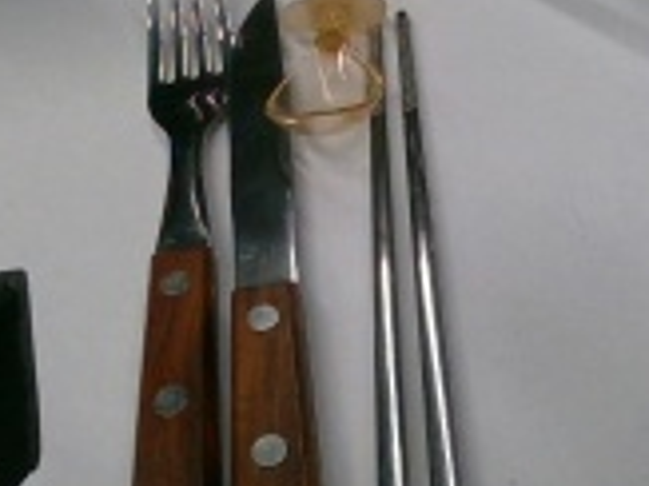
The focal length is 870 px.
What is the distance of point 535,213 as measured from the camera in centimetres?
17.6

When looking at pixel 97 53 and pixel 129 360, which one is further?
pixel 97 53

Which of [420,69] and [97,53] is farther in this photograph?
[97,53]

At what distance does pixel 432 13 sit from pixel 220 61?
2.22 inches

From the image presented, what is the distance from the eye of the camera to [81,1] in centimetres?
26.2

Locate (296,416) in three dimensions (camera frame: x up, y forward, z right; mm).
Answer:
(-29, 145, -4)

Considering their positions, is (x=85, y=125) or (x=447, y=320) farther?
(x=85, y=125)

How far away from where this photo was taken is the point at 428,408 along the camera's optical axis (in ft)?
0.498

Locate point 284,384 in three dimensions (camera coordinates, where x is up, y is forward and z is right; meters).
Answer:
(-0.024, 0.149, -0.007)

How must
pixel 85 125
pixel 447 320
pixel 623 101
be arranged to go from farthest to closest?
pixel 85 125 > pixel 623 101 > pixel 447 320

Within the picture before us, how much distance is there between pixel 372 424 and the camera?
15.3 centimetres

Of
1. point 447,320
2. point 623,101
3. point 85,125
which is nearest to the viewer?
point 447,320

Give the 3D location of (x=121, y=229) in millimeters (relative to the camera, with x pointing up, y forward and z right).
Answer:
(3, 195, -45)

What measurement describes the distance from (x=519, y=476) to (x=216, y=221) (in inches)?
3.37

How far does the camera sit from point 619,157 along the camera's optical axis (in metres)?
0.182

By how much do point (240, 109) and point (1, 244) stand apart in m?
0.063

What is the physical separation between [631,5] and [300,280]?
11.2cm

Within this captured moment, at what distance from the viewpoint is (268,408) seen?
0.480 ft

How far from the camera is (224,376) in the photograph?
0.163m

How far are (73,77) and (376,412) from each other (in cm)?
13.6

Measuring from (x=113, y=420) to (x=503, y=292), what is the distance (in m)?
0.078

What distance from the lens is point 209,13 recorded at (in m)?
0.244

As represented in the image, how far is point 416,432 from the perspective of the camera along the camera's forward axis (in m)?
0.150
